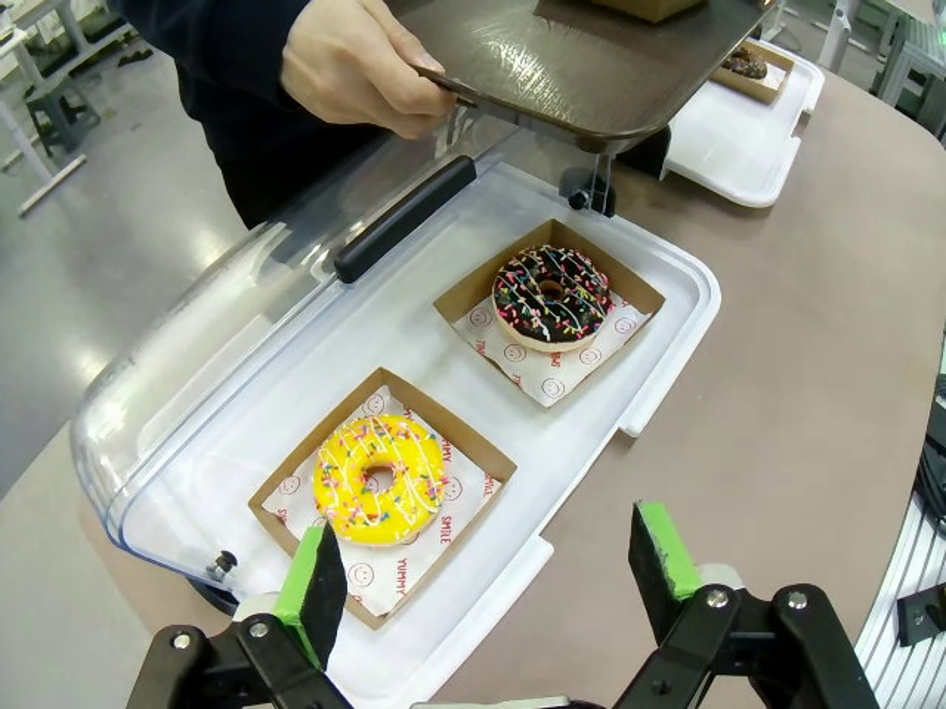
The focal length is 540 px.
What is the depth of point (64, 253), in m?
1.966
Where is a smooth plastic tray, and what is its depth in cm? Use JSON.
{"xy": [733, 144], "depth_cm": 55.9}
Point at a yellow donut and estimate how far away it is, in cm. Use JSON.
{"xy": [362, 516], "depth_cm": 33.7}
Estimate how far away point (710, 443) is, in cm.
38.4
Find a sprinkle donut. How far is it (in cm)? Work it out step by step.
Pixel: (553, 303)
Edges: (511, 259), (591, 338)
Apparent size = √((591 − 511)² + (338 − 259)²) = 112 px
Real size ≈ 9.2 cm
Distance = focal length × real size / apparent size = 540 × 9.2 / 112 = 44.4 cm
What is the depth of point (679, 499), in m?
0.364
